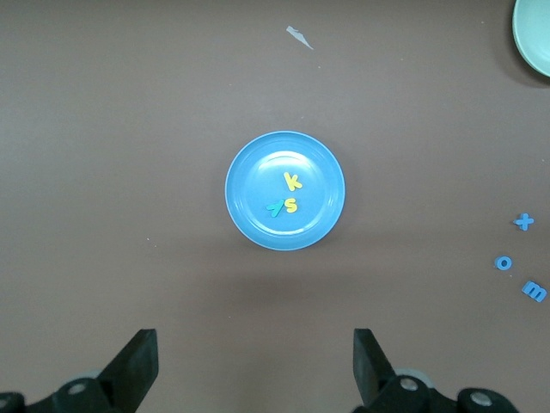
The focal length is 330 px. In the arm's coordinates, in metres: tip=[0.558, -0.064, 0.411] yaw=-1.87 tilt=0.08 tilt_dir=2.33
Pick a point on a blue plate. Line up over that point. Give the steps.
Blue plate: at (285, 188)
Going straight down, the gripper lands at: (280, 209)
Error right in the picture ≈ 0.008 m
Error up in the picture ≈ 0.034 m
Picture right, in the arm's axes = (cos(yaw), sin(yaw)) = (cos(-1.87), sin(-1.87)) = (-0.295, -0.956)
Picture up, in the arm's axes = (-sin(yaw), cos(yaw)) = (0.956, -0.295)
Move = error right · picture right + error up · picture up = 0.008 · (-0.295, -0.956) + 0.034 · (0.956, -0.295) = (0.030, -0.018) m
Goal = tip + move = (0.558, -0.064) + (0.030, -0.018) = (0.588, -0.082) m
Length of the move = √(0.030² + (-0.018)²) = 0.035 m
Lined up before the move (within 0.02 m)? 0.035 ≥ 0.02, so no
